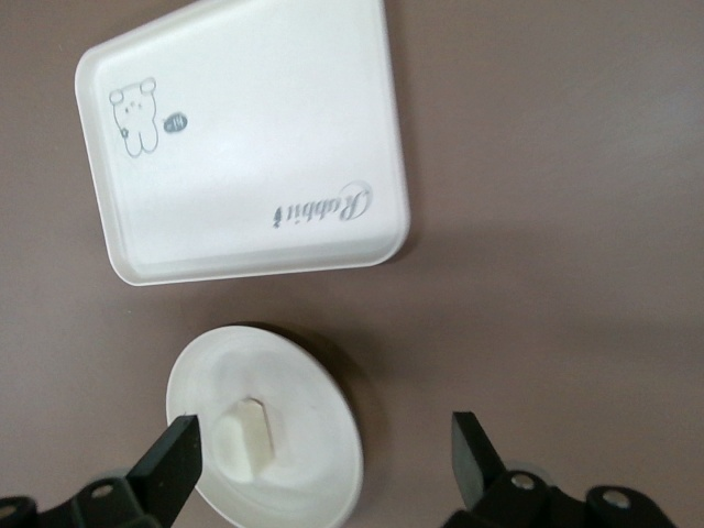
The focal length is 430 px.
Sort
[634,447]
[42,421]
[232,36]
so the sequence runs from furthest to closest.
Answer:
[42,421] > [232,36] > [634,447]

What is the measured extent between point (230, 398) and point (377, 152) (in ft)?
0.860

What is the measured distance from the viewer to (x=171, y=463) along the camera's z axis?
0.125 metres

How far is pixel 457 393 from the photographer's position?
31.5 cm

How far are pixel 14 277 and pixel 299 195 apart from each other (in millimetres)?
407

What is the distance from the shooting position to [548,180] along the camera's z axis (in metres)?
0.268

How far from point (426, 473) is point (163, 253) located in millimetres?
305

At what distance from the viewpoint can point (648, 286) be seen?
0.257 meters

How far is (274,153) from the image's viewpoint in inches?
13.29

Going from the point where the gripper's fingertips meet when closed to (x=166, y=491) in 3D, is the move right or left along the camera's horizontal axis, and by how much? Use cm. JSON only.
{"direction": "left", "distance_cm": 4.3}

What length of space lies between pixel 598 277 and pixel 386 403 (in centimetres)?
17.9

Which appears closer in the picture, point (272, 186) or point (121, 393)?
point (272, 186)

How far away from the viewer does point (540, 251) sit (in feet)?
0.908

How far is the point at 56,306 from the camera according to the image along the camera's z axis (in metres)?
0.483

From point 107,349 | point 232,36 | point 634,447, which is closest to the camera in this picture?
point 634,447

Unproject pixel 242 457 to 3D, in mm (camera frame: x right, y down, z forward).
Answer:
(-97, 165, 366)

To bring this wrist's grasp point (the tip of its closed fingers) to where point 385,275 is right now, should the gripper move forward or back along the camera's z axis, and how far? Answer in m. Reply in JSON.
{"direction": "forward", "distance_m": 0.157}

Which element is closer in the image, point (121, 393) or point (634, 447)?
point (634, 447)

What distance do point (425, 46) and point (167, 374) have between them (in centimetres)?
38.0

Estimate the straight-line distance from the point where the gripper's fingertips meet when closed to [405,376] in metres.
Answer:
0.175

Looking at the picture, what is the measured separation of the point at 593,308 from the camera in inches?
10.64

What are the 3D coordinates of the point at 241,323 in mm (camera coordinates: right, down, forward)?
(-102, 52, 383)

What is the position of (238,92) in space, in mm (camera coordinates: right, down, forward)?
(-94, -139, 341)

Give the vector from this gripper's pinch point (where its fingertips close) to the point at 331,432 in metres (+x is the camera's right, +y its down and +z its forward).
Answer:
(-0.009, 0.081, 0.195)

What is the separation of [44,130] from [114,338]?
23.0 centimetres

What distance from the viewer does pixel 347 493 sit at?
0.347m

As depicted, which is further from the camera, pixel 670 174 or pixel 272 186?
pixel 272 186
